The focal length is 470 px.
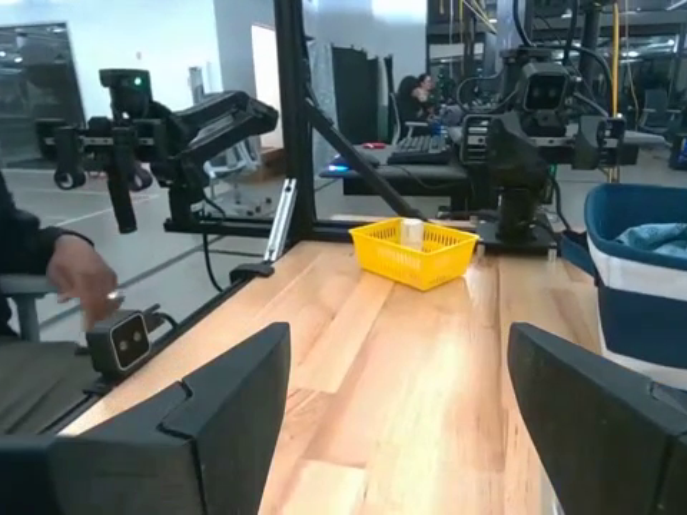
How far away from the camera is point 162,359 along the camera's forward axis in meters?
0.473

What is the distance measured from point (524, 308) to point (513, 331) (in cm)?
47.3

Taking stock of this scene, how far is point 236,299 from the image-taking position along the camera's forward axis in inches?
23.39

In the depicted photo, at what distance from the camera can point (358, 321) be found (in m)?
0.529

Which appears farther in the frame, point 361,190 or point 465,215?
point 361,190

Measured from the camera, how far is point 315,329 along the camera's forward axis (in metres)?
0.512

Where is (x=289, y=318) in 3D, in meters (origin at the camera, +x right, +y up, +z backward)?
(-0.061, -0.070, -0.540)

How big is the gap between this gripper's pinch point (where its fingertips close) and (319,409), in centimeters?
29.8

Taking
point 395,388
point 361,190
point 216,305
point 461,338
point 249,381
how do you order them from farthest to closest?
point 361,190 > point 216,305 > point 461,338 > point 395,388 > point 249,381

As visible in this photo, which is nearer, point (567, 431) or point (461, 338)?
point (567, 431)

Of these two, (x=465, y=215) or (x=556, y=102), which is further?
(x=465, y=215)

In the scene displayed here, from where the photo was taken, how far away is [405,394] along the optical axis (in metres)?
0.398

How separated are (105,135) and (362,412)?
49.6cm

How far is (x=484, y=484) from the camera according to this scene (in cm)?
30.7

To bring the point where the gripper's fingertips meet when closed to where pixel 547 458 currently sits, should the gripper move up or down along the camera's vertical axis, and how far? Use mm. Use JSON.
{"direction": "down", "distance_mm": 20}

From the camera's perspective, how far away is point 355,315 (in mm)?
541

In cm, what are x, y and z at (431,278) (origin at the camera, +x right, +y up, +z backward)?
(11.4, -2.7, -59.7)

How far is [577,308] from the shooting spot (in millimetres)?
539

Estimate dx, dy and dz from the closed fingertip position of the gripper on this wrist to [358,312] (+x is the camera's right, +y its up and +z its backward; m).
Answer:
(0.003, -0.046, -0.440)

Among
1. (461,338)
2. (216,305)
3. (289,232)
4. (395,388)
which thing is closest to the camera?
(395,388)

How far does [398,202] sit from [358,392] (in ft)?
1.372

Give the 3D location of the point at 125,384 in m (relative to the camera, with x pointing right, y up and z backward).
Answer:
(-0.201, -0.117, -0.436)

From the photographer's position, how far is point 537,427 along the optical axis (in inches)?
3.63

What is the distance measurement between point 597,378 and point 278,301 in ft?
1.739

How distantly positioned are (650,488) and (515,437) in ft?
1.037

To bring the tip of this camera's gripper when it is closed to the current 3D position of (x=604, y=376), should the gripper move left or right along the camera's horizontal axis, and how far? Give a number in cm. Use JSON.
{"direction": "right", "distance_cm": 2.8}

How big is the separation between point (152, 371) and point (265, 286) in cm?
20.5
